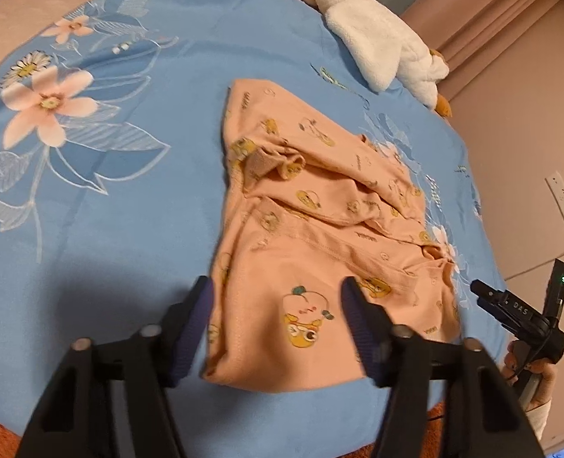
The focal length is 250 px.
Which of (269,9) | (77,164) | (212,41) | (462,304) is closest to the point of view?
(77,164)

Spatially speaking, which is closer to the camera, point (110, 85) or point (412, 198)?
point (110, 85)

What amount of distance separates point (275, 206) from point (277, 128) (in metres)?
0.10

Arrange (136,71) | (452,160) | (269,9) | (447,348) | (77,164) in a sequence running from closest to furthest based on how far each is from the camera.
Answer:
(447,348) < (77,164) < (136,71) < (269,9) < (452,160)

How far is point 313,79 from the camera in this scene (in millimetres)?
398

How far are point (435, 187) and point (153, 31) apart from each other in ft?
2.00

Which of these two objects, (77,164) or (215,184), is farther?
(215,184)

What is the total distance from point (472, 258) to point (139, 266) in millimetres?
660

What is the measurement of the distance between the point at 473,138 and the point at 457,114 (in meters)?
0.23

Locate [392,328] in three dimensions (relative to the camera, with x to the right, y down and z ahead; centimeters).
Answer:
(3.8, 3.5, 7.7)

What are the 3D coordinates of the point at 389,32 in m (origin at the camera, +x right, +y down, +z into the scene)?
(0.278, -0.499, 0.458)

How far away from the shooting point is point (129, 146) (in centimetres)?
16.4

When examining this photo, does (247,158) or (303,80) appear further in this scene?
(303,80)

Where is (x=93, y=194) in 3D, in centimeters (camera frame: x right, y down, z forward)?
(-12.6, -2.2, 13.4)

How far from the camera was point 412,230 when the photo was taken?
13.04 inches

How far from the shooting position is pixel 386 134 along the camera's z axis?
47.8 centimetres

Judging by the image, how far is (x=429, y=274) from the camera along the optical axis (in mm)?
316

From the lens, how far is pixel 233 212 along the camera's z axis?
0.19 meters

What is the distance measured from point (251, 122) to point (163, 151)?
0.09 m

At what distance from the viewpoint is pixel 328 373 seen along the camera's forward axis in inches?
6.51

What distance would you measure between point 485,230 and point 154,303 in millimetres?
1449

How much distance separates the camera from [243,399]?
0.13 m

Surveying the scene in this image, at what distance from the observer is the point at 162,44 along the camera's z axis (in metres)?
0.21
